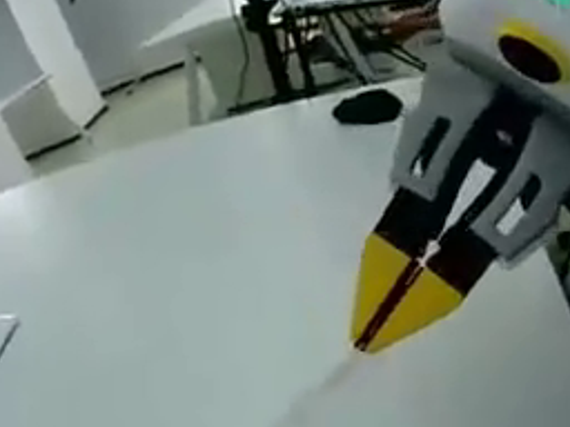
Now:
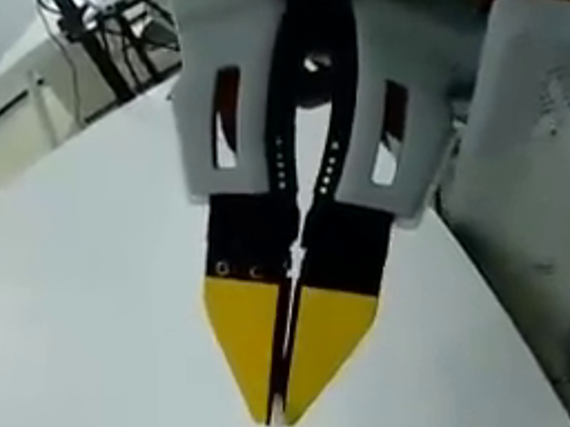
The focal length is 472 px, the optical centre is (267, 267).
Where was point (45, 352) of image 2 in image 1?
[153, 299]
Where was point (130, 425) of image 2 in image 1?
[219, 387]
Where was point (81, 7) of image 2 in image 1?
[269, 1]
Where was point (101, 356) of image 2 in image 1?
[209, 319]
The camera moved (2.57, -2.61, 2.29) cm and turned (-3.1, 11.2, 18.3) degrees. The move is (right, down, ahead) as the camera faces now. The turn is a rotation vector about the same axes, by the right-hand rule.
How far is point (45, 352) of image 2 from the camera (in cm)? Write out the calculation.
Match in image 1: (153, 299)
Lens distortion: too large to triangulate
Estimated depth ≈ 42.4 cm
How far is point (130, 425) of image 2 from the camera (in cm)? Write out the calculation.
Match in image 1: (219, 387)
Lens distortion: too large to triangulate
Estimated depth ≈ 33.2 cm
